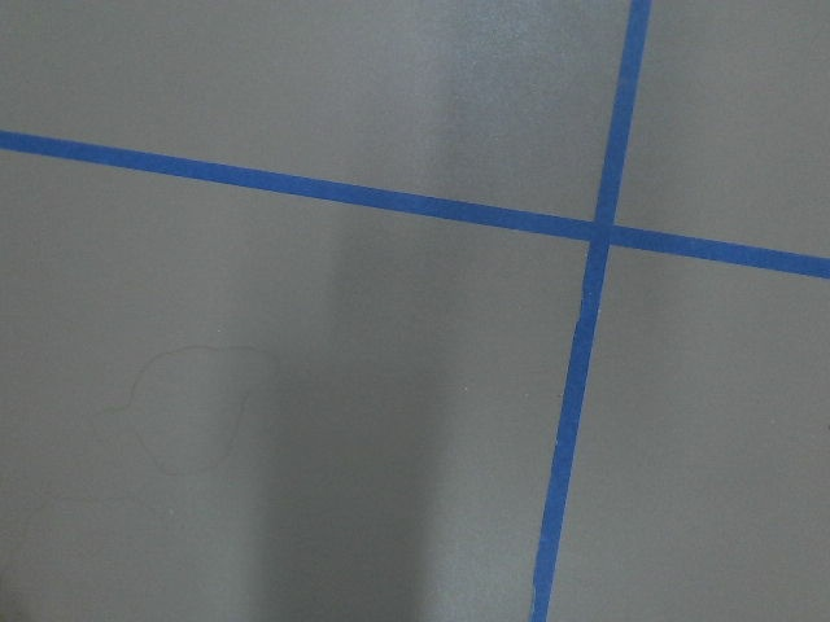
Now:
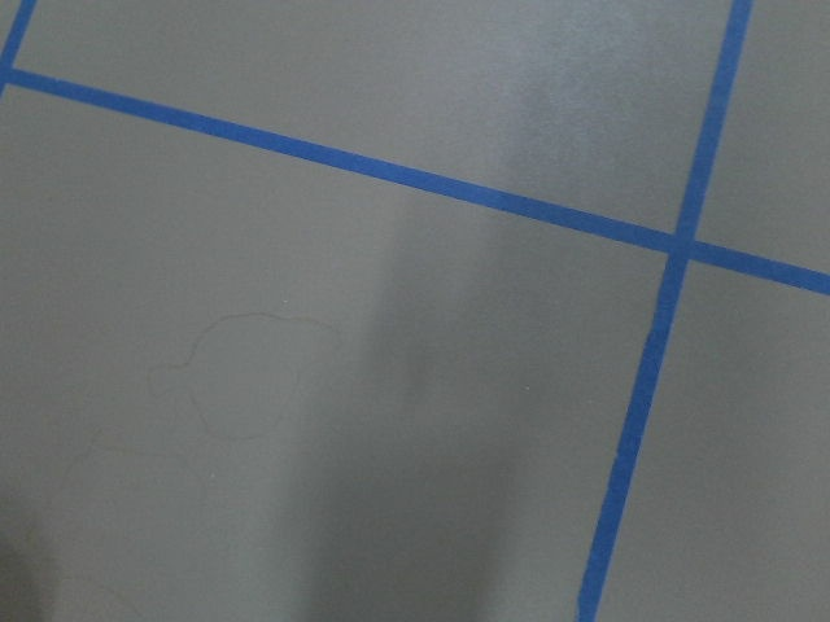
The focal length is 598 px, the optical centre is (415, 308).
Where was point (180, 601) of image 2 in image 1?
out of view
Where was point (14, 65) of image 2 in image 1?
out of view
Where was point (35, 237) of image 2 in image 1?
out of view
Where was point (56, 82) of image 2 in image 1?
out of view
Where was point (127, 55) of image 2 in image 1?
out of view
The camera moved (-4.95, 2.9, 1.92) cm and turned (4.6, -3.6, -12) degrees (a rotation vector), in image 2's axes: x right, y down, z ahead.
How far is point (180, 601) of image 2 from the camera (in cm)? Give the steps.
Same point in image 1: out of view, so can't triangulate
Estimated depth: about 29.6 cm
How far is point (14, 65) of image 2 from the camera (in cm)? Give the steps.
Same point in image 1: out of view, so can't triangulate
Estimated depth: about 34.1 cm
